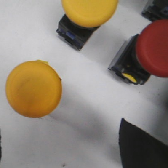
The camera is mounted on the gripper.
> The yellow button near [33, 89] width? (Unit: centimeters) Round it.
Roughly 4 cm.
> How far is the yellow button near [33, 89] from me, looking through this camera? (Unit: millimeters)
Roughly 139 mm.
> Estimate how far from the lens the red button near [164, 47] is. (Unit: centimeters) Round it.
Roughly 14 cm.
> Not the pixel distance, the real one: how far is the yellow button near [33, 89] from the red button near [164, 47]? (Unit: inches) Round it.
Roughly 4 in.
